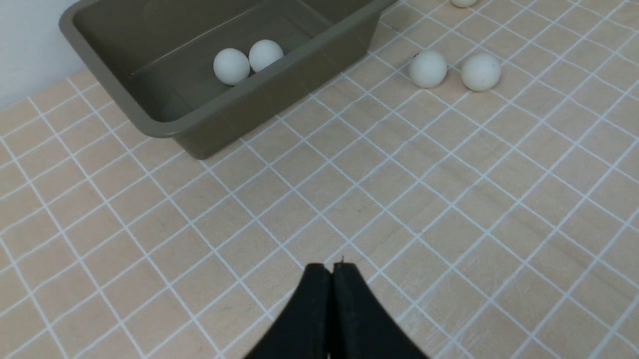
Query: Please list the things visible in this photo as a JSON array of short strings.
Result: ["dark open container", "white balls", "tiled surface", "black gripper"]
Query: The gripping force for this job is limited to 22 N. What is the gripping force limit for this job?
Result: 22 N
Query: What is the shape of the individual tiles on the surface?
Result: Square
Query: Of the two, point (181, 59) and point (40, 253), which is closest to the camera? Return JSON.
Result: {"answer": "point (40, 253)"}
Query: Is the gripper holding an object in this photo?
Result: No, the gripper is not holding anything.
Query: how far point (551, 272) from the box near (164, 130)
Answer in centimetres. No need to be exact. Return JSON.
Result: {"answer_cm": 35}
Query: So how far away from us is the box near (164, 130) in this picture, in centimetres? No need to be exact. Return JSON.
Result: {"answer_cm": 37}
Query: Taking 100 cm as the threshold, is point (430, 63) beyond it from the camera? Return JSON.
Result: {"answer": false}
